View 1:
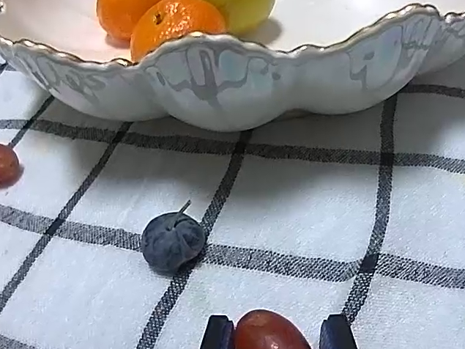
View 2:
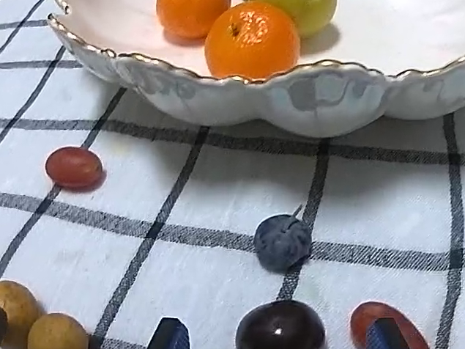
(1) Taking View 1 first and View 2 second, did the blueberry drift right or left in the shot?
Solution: Right
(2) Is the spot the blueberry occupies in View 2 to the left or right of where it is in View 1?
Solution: Right
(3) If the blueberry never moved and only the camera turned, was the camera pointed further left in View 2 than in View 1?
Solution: Yes
